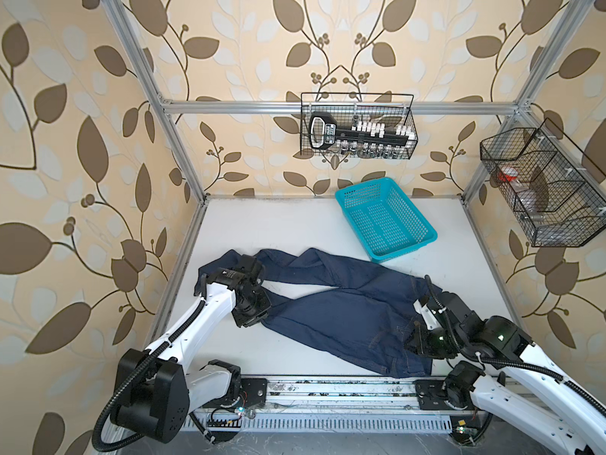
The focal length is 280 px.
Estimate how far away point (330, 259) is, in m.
0.989
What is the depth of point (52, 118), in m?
0.585
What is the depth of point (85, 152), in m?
0.644
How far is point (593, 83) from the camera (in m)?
0.700
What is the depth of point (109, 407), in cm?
36.7
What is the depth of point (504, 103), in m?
0.930
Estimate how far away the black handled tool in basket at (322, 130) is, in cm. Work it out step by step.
Opposite edges: (322, 110), (322, 149)
Real size ≈ 11.8 cm
Size in pixels = 149 − 110 = 39 px
Depth = focal length × real size ÷ size in pixels = 280 × 11.8 ÷ 39 = 84.7 cm
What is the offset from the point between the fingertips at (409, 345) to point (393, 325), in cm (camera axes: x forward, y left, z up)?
6.0, 2.5, 3.1
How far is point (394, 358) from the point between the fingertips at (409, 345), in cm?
8.1
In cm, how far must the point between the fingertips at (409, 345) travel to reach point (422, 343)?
11.0
